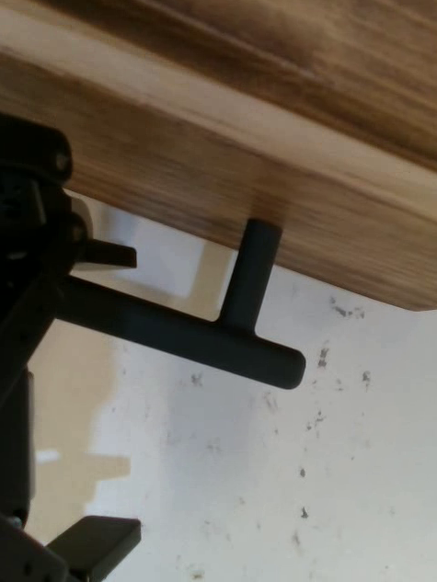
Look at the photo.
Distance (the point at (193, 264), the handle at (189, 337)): 85 millimetres
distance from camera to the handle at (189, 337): 188 millimetres
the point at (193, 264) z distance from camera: 268 millimetres
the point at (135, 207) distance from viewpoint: 251 millimetres
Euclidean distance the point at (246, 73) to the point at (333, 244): 95 millimetres
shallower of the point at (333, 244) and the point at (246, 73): the point at (246, 73)
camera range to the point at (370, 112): 141 millimetres
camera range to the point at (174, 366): 258 millimetres
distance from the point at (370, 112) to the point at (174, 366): 154 millimetres
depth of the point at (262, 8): 134 millimetres
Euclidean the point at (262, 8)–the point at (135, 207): 131 millimetres
